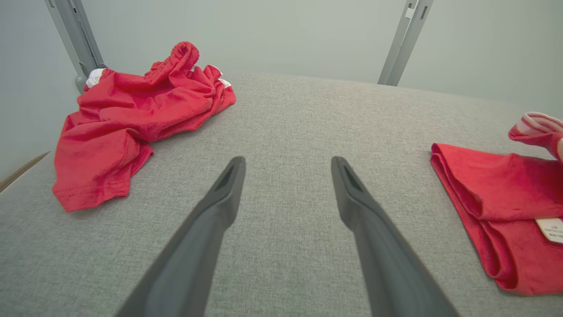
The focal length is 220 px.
Q: What distance separates the garment @ <497, 189> from the camera?
[A] 36 centimetres
[B] 21 centimetres
A: [B] 21 centimetres
Q: Compute the depth of pixel <192, 30> in camera coordinates.
[A] 36 centimetres
[B] 66 centimetres
[C] 124 centimetres
[D] 231 centimetres
A: [B] 66 centimetres
Q: Estimate depth: pixel <142, 78>.
[A] 29 centimetres
[B] 46 centimetres
A: [A] 29 centimetres
Q: What's the 3D distance the garment @ <497, 189> to pixel <433, 198>?
[A] 14 centimetres
[B] 2 centimetres
[C] 3 centimetres
[D] 7 centimetres
A: [D] 7 centimetres
Q: Tell me the distance between pixel <142, 78> and pixel <306, 28>.
[A] 78 centimetres
[B] 36 centimetres
[C] 53 centimetres
A: [C] 53 centimetres
